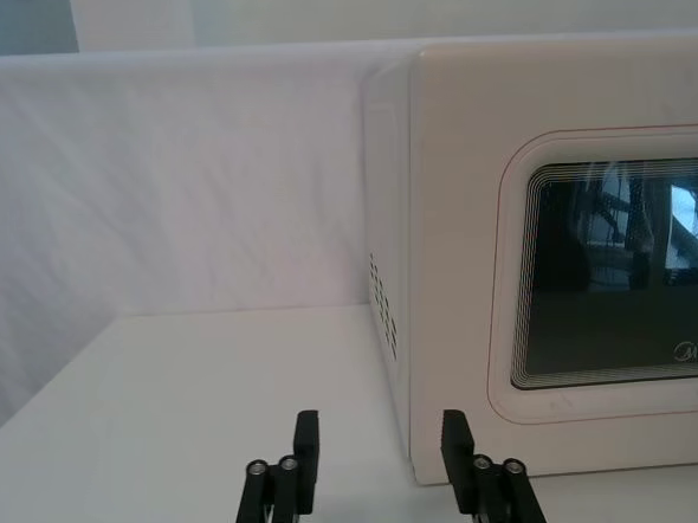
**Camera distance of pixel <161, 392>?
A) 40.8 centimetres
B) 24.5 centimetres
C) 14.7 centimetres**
A) 40.8 centimetres

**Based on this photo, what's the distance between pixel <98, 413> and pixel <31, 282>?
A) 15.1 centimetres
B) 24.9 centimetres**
B) 24.9 centimetres

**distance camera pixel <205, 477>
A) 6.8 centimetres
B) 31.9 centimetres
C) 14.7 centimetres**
B) 31.9 centimetres

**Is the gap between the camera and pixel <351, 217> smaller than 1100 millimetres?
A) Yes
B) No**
A) Yes

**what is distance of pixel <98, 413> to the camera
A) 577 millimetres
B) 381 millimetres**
B) 381 millimetres

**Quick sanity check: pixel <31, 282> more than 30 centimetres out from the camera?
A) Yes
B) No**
A) Yes

